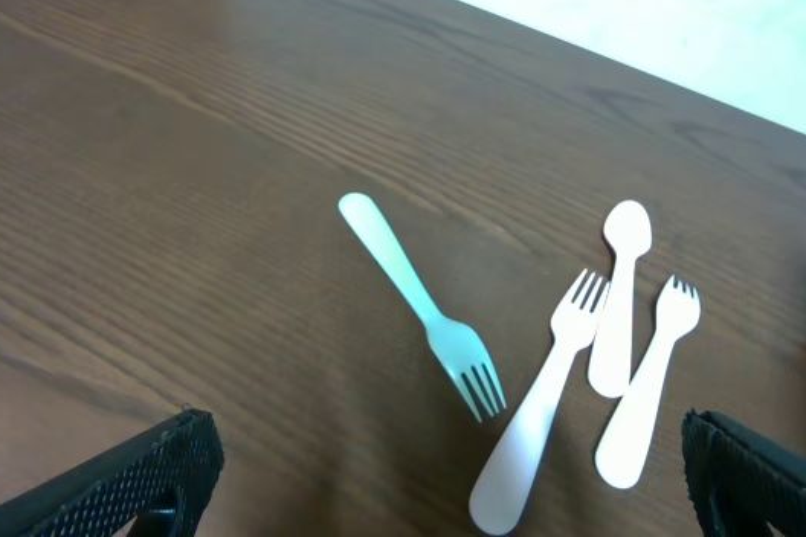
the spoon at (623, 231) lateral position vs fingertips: 12.2 cm to the right
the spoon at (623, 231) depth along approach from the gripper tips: 24.5 cm
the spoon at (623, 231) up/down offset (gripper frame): 5.8 cm down
